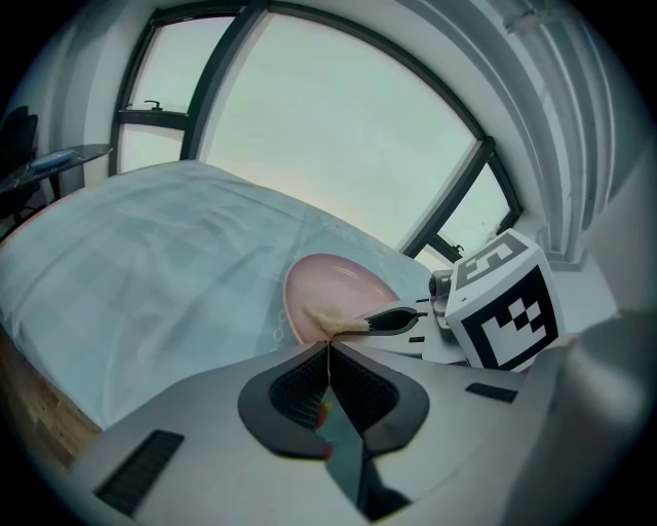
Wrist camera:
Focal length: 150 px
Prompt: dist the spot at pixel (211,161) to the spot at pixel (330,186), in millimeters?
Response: 715

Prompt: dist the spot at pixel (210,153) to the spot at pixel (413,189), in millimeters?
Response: 1248

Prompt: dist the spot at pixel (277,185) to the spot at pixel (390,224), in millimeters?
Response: 776

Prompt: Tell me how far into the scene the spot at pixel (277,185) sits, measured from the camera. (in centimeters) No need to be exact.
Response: 81

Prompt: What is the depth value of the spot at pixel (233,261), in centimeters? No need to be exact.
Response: 22

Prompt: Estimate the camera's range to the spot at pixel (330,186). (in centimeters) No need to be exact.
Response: 84

